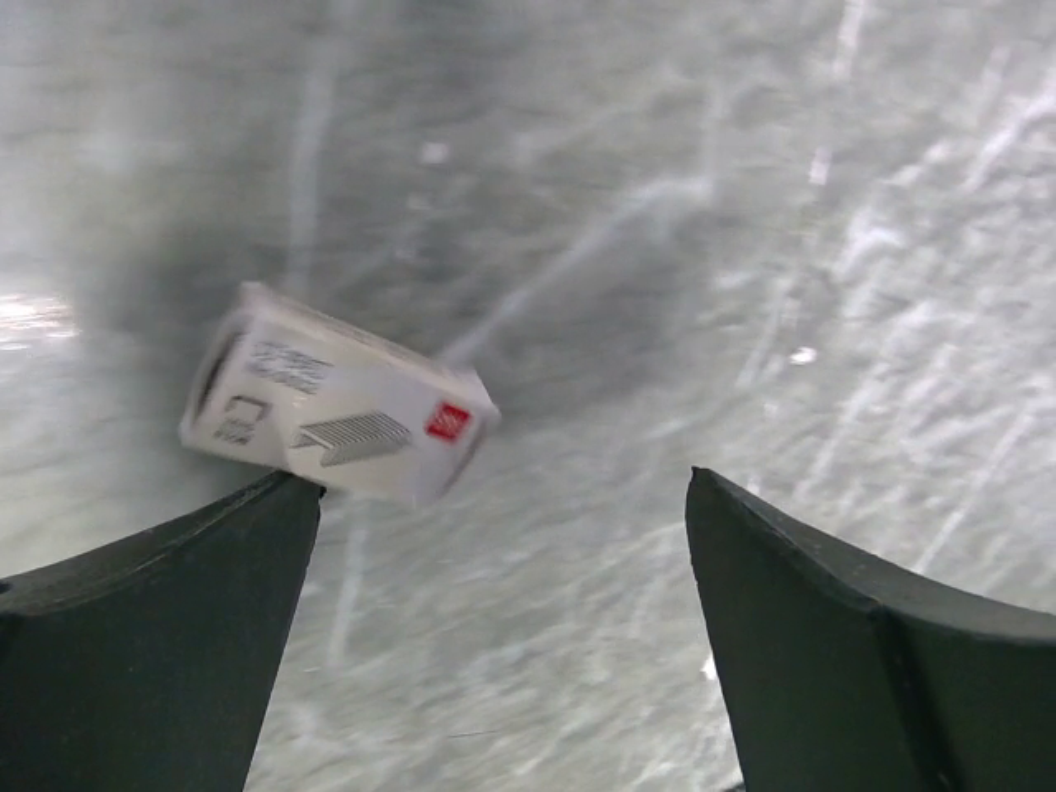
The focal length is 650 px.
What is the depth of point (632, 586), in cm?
21.9
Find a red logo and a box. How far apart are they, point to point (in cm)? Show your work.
Red logo: pixel (449, 421), depth ≈ 13.6 cm
Box: pixel (299, 391), depth ≈ 12.0 cm
Difference in the image plane ≈ 2.7 cm
Depth difference = 13.6 - 12.0 = 1.6 cm
Total distance = √(difference in the image plane² + depth difference²) = √(2.7² + 1.6²) = 3.1 cm
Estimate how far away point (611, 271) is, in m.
0.16
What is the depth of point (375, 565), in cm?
17.3
